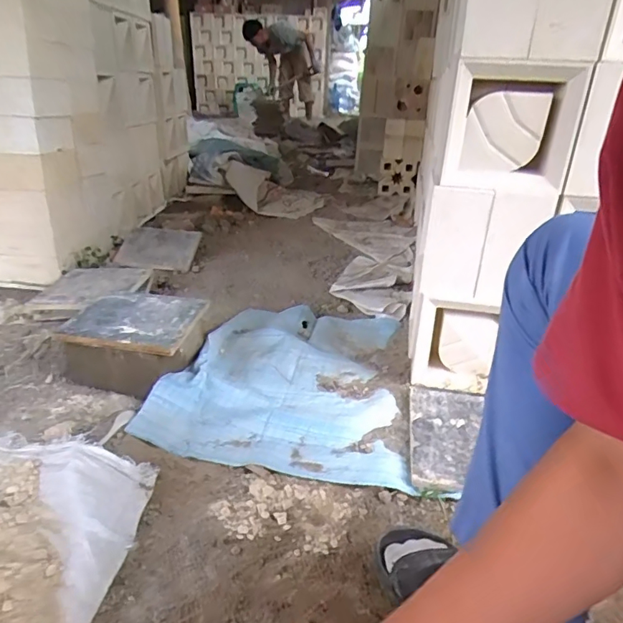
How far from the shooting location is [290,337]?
3.985ft

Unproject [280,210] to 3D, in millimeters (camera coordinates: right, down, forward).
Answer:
(-159, -521, 2577)

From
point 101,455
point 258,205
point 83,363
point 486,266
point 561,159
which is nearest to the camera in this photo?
point 101,455

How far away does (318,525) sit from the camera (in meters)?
0.735

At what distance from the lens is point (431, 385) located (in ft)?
3.465

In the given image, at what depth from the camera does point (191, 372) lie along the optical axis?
102.6 cm

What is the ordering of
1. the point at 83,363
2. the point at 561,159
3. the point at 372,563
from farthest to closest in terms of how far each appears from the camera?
the point at 83,363 > the point at 561,159 > the point at 372,563

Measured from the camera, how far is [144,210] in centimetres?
215.4

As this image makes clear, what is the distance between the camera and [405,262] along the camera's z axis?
1.828m

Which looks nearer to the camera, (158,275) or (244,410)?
(244,410)

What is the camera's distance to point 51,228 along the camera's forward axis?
1.432 m

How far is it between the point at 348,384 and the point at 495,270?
372 millimetres

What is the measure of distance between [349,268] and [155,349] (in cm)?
95.5

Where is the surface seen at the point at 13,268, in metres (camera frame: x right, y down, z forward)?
(-0.851, -0.124, 1.431)

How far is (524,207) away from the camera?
89.7 centimetres

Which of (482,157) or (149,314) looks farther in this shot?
(149,314)

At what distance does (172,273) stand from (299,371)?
28.55 inches

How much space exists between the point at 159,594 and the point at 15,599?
16.1 cm

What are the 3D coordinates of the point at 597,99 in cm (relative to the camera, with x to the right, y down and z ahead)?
(46.3, -34.3, 81.2)

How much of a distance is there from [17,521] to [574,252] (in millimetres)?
763

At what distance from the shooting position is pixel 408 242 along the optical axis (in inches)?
82.34

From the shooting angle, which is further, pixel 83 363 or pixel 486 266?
pixel 83 363

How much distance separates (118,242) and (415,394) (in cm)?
127.9
